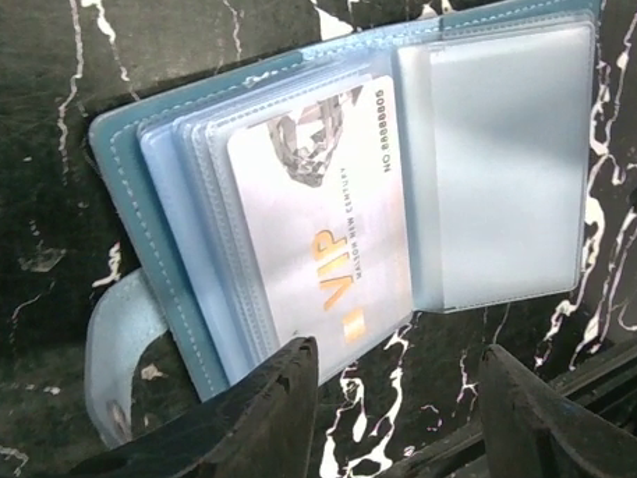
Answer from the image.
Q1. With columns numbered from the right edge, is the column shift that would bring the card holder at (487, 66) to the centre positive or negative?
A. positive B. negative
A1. A. positive

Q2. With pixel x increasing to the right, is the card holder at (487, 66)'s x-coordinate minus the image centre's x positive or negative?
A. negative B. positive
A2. B. positive

